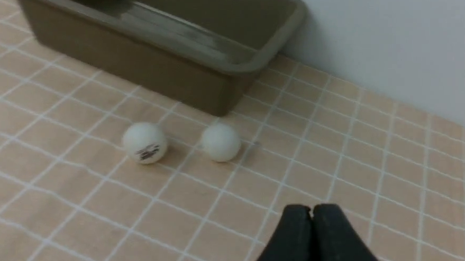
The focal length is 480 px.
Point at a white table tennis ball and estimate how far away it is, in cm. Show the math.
Location: (144, 139)
Edges: (129, 127), (160, 158)
Apparent size = sqrt((160 - 129)**2 + (158 - 127)**2) = 44 px
Physical size ~ 4.0 cm
Depth = focal length * physical size / apparent size = 480 * 4.0 / 44 = 43.6 cm
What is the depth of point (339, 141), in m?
0.559
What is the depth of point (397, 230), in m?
0.473
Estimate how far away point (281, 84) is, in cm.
62.2
